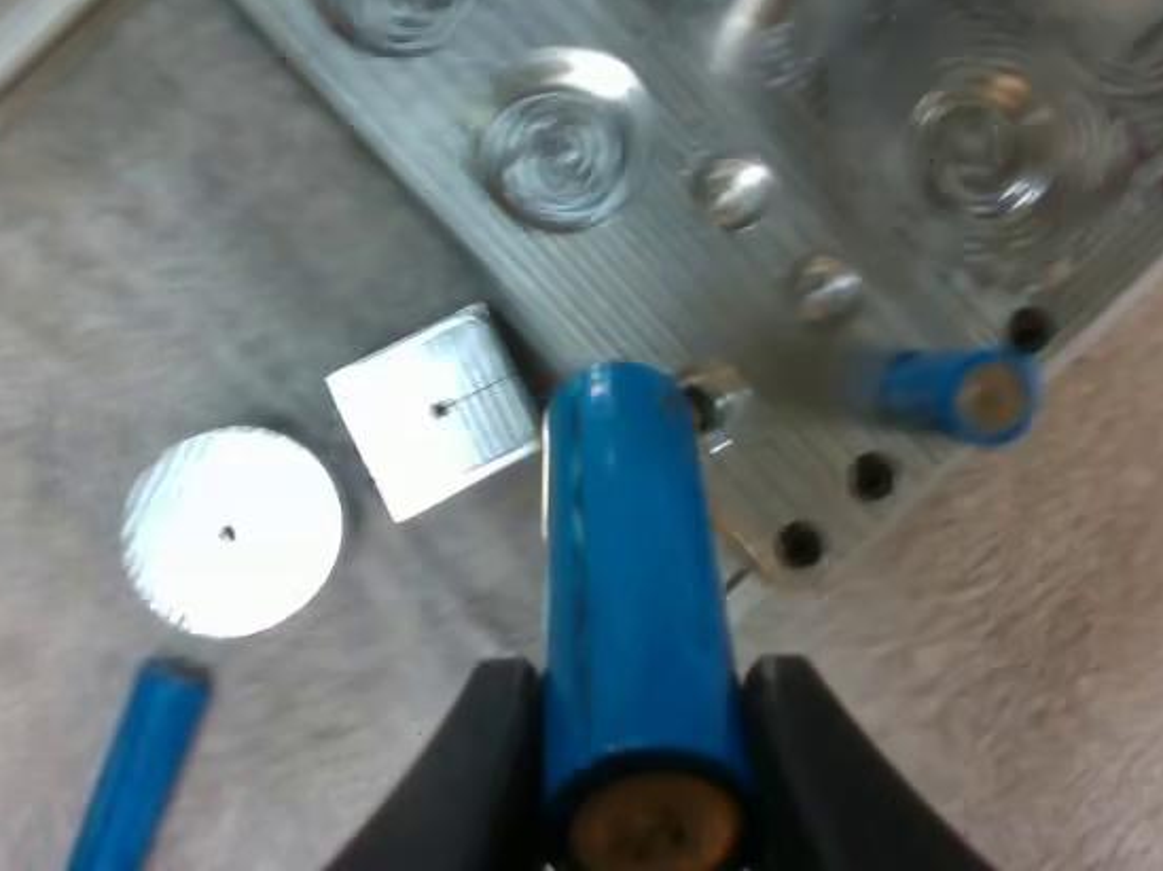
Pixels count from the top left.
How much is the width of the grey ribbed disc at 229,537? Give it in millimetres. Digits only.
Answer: 52
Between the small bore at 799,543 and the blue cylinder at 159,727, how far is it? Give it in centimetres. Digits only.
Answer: 16
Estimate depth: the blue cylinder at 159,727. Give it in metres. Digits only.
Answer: 0.32
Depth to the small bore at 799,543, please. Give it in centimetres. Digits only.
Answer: 28
